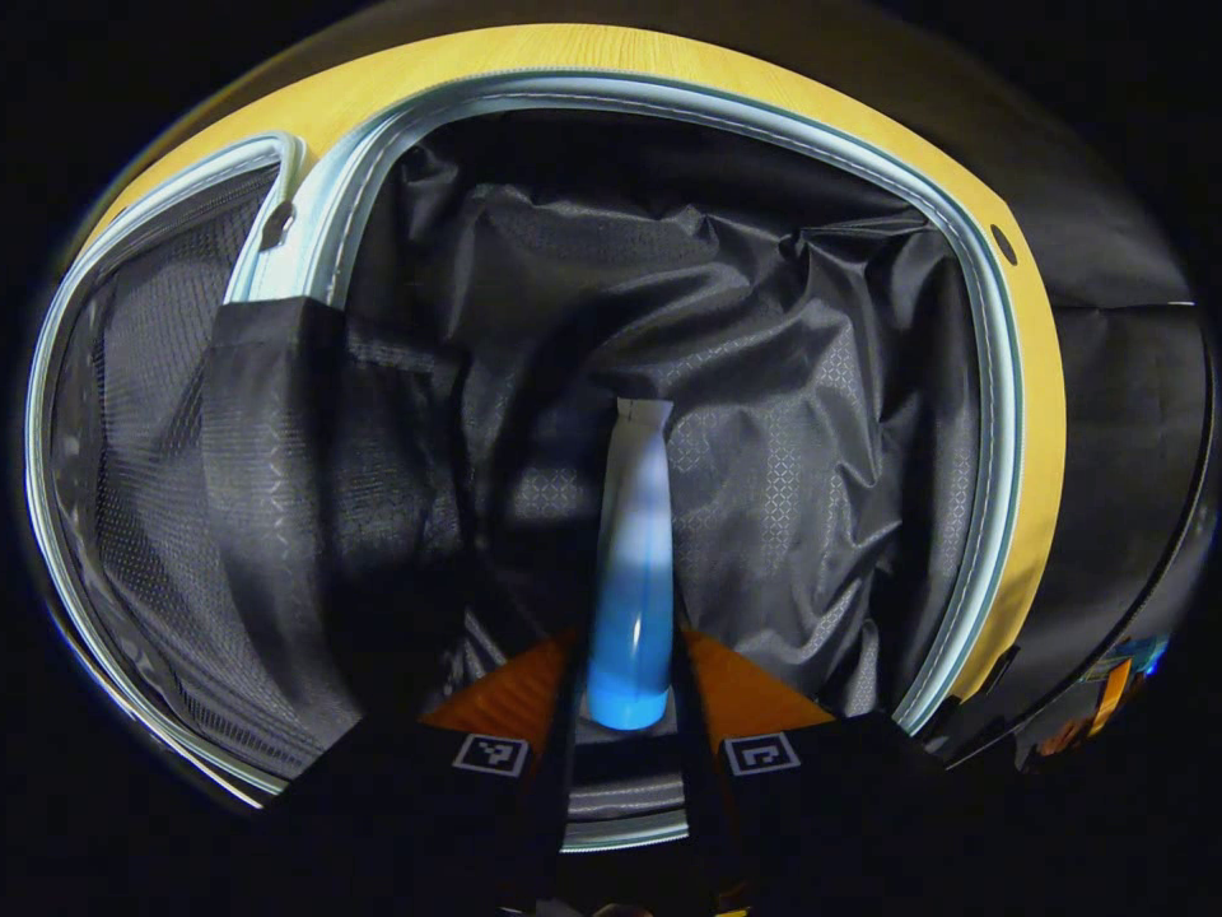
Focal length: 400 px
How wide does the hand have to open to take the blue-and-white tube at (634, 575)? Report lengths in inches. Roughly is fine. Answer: 1 in.
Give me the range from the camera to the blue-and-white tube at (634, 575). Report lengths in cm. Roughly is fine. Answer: 12 cm.
